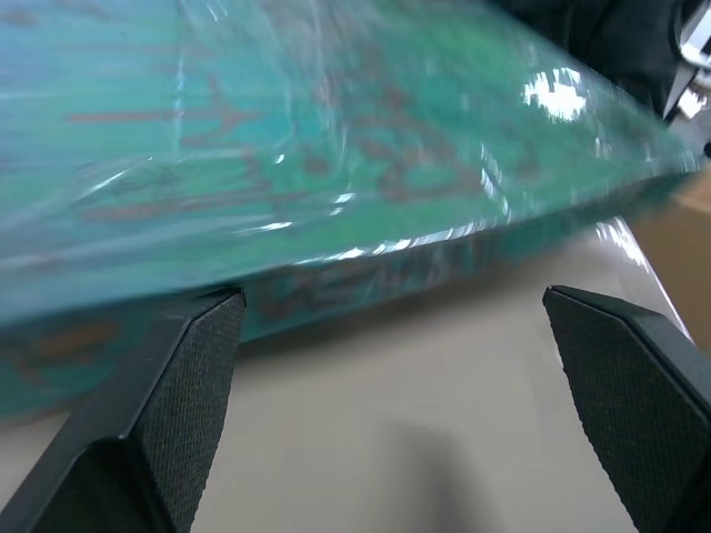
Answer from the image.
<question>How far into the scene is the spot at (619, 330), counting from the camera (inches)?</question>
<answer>2.9 in</answer>
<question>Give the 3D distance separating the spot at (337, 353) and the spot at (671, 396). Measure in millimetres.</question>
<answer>86 mm</answer>
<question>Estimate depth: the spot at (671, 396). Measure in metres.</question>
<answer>0.062 m</answer>
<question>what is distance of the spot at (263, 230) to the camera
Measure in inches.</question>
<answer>4.3 in</answer>
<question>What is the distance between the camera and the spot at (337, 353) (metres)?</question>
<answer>0.131 m</answer>
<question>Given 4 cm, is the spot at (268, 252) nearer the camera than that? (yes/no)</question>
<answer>no</answer>
